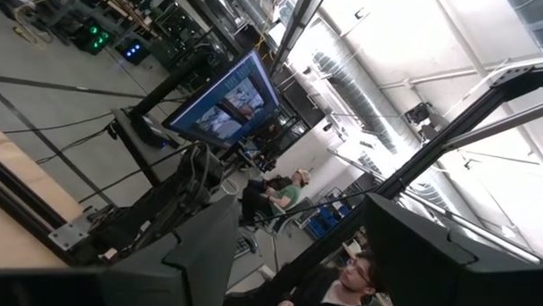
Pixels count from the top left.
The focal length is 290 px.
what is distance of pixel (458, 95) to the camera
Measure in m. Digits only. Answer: 3.196
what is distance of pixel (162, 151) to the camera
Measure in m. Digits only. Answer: 1.161
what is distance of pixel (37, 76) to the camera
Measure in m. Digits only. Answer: 2.902
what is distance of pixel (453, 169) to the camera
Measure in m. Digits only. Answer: 4.238
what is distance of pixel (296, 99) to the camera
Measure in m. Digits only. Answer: 5.194
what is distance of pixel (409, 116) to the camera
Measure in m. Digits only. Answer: 3.902
